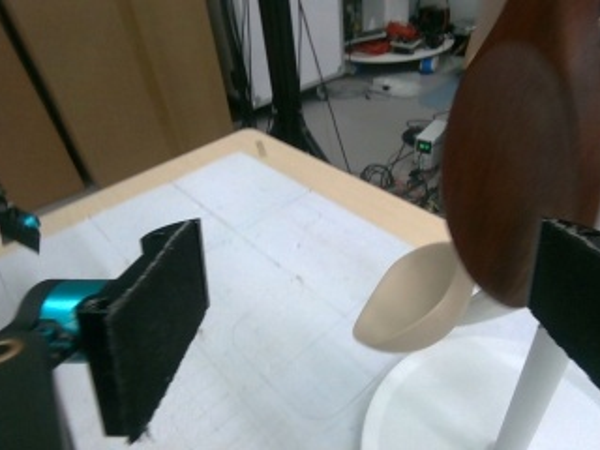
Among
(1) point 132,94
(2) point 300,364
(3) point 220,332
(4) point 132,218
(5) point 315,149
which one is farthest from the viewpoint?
(1) point 132,94

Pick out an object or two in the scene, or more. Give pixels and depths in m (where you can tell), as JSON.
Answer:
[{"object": "dark brown spoon", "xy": [529, 158]}, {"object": "pale spoon", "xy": [415, 302], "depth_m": 0.256}]

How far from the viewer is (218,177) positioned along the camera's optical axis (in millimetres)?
663

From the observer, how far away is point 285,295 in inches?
17.57

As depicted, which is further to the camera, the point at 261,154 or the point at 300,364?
the point at 261,154

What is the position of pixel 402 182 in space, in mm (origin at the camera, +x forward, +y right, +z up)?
(1759, 448, 184)

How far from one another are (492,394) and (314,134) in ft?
6.740

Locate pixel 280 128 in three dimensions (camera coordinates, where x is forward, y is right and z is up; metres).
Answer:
(1.589, -0.074, 0.375)

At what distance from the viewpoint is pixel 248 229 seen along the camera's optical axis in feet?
1.794

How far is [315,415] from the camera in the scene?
33.6 cm

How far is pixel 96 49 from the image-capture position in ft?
5.544

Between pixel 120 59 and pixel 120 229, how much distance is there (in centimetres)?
146.9

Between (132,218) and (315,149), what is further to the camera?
(315,149)

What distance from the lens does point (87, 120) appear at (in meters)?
1.780

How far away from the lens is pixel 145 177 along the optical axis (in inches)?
28.38

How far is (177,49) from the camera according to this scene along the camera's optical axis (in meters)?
1.901

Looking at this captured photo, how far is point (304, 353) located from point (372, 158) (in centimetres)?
170.4

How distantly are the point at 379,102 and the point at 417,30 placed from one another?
31.77 inches
